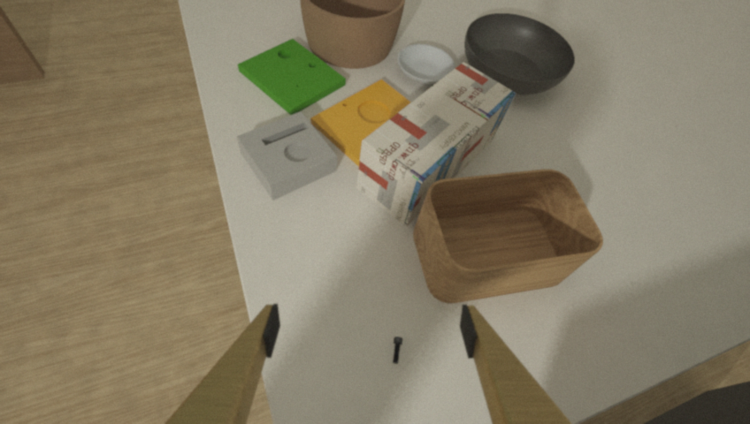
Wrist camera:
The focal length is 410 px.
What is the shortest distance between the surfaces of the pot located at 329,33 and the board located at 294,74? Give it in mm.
8
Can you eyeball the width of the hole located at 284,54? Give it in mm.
22
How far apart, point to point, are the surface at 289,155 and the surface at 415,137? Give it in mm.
159
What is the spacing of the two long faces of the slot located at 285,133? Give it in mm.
12
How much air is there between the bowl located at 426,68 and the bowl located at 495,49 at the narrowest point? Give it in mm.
20
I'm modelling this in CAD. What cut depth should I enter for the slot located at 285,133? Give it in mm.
13
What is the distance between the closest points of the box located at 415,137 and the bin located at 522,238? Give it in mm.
7
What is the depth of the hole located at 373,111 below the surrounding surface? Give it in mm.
6
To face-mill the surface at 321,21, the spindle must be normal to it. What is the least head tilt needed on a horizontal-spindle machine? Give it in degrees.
3
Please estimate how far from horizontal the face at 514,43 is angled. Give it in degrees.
41
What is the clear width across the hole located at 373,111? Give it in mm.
47
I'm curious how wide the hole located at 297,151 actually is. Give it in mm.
32
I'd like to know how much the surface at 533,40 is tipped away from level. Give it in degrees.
57
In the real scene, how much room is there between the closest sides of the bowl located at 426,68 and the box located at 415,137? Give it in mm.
46
